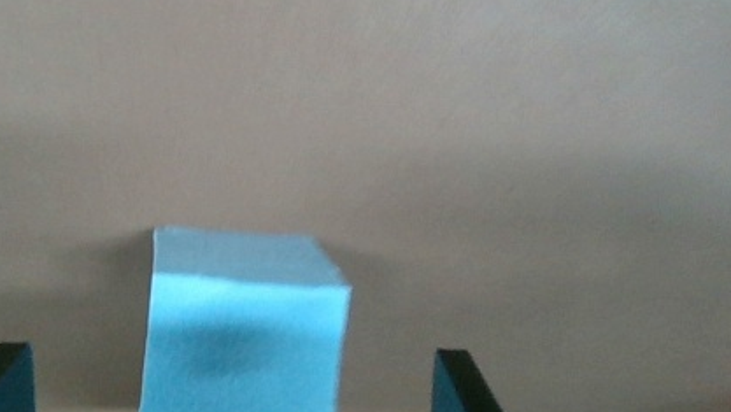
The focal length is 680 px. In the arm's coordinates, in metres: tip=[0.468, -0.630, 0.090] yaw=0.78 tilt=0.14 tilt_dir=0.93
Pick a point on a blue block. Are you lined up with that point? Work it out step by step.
Blue block: pixel (249, 309)
Spot straight below the gripper: (229, 361)
Gap right in the picture ≈ 0.006 m
Gap up in the picture ≈ 0.014 m
Picture right, in the arm's axes = (cos(yaw), sin(yaw)) = (cos(0.78), sin(0.78)) = (0.711, 0.703)
Picture up, in the arm's axes = (-sin(yaw), cos(yaw)) = (-0.703, 0.711)
Move = gap right × picture right + gap up × picture up = 0.006 × (0.711, 0.703) + 0.014 × (-0.703, 0.711) = (-0.006, 0.014) m
New position = tip + move = (0.468, -0.630) + (-0.006, 0.014) = (0.462, -0.616) m
Length of the move = √((-0.006)² + 0.014²) = 0.015 m
Lined up (within 0.02 m)? 0.015 < 0.02, so yes
